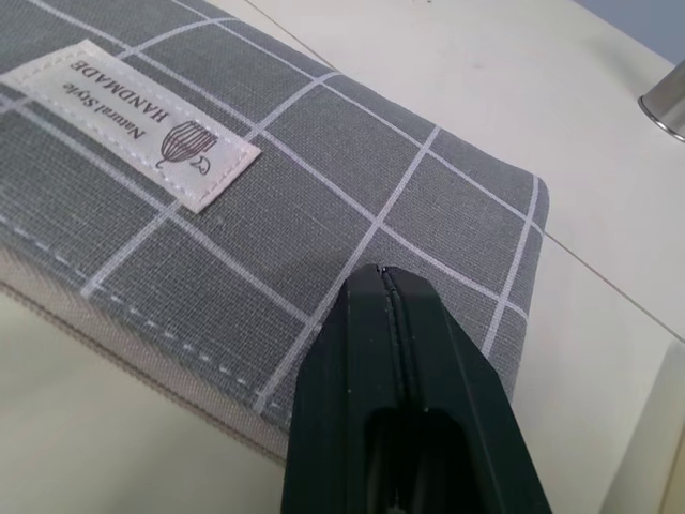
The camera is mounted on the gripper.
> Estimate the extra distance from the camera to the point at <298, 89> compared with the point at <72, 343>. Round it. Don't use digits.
five centimetres
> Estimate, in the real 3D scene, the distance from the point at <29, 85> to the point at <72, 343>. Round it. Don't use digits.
six centimetres
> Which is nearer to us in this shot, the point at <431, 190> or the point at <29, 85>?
the point at <29, 85>
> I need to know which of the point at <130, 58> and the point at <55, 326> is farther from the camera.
the point at <130, 58>
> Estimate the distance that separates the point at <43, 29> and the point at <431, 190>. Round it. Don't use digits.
twelve centimetres
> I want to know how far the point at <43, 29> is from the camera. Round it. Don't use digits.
eleven centimetres
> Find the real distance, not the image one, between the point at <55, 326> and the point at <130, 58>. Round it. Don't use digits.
eight centimetres
